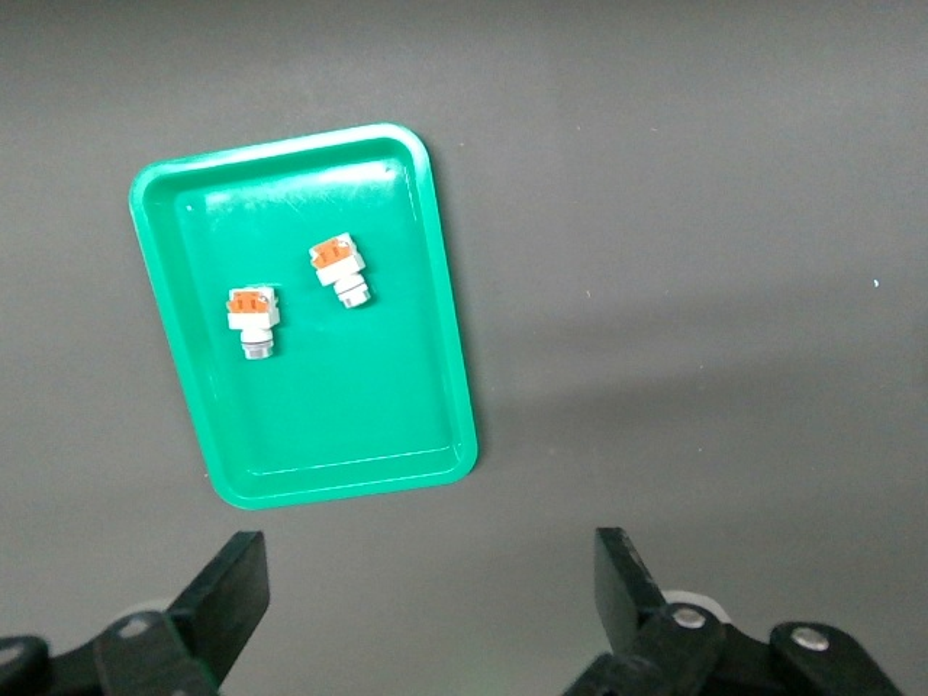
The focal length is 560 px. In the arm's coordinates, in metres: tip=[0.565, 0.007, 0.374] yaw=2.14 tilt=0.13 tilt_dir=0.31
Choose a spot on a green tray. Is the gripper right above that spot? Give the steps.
Green tray: pixel (355, 409)
Where the gripper would land: (471, 333)
Gap right in the image ≈ -0.115 m
Gap up in the image ≈ -0.076 m
Image right, in the arm's axes = (cos(yaw), sin(yaw)) = (cos(2.14), sin(2.14)) = (-0.539, 0.842)
Image up, in the arm's axes = (-sin(yaw), cos(yaw)) = (-0.842, -0.539)
Move = gap right · image right + gap up · image up = -0.115 · (-0.539, 0.842) + (-0.076) · (-0.842, -0.539) = (0.126, -0.056) m
Target = tip + move = (0.565, 0.007) + (0.126, -0.056) = (0.691, -0.049) m
Length of the move = √(0.126² + (-0.056)²) = 0.138 m
Lined up (within 0.02 m)? 0.138 ≥ 0.02, so no
